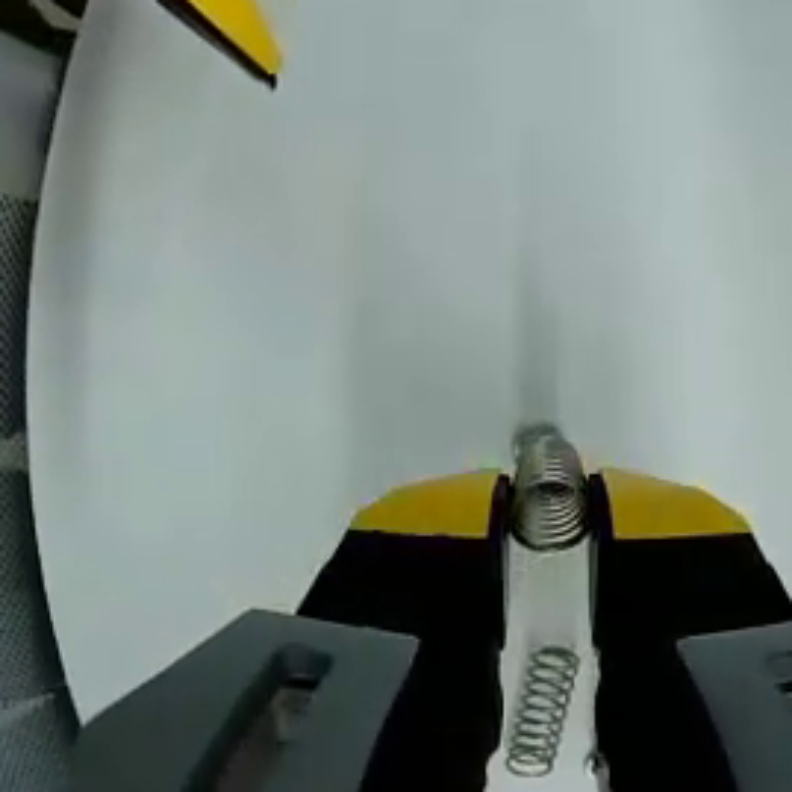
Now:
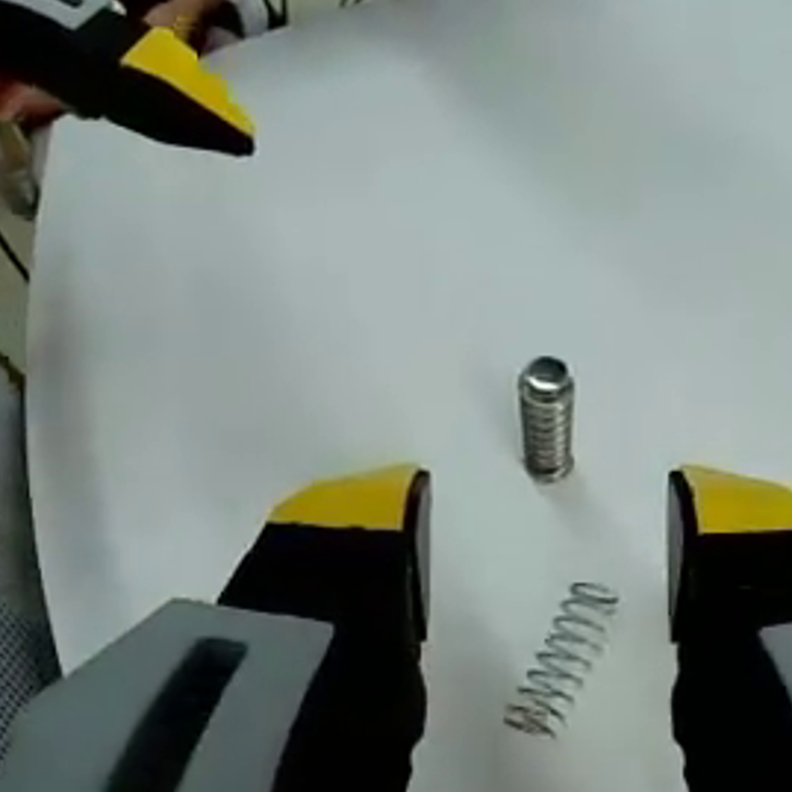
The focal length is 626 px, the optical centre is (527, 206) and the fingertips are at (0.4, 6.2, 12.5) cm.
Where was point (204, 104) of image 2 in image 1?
[207, 15]
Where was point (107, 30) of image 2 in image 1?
out of view
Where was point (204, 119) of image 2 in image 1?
[209, 30]
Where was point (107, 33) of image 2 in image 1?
out of view
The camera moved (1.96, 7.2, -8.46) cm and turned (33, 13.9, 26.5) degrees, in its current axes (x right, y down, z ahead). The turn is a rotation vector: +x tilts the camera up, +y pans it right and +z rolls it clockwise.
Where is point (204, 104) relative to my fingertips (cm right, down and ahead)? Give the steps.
In image 1: (207, 15)
Lens distortion: significant, but it mostly cancels in the depth
With the camera's turn undone = (207, 15) rotated by (-33, -13.9, -26.5) degrees = (-23, 628)
Parallax in y = 628 - 104 = 524 px
Pixels from centre = 628 - 206 = 422 px
Depth = (focal length × move down - pixels from centre × move ahead) / parallax = (626 × 7.2 - 422 × (-8.46)) / 524 = (4507.2 - (-3570.12)) / 524 = 8077.32 / 524 = 15.4 cm
Right of the camera ≈ -8.8 cm
Down from the camera ≈ -2.8 cm
Offset = (right, down, depth) - fingertips = (-8.8, -2.8, 15.4) - (0.4, 6.2, 12.5) = (-9.2, -9.0, 2.9) cm
Between the fingers? no
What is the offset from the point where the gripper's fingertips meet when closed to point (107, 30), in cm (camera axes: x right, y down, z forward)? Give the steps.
In image 1: out of view, so can't triangulate
Depth by eye ≈ 15.0 cm
Right of the camera ≈ -12.4 cm
Down from the camera ≈ -5.2 cm
Offset = (right, down, depth) - fingertips = (-12.4, -5.2, 15.0) - (0.4, 6.2, 12.5) = (-12.8, -11.4, 2.5) cm
Between the fingers? no
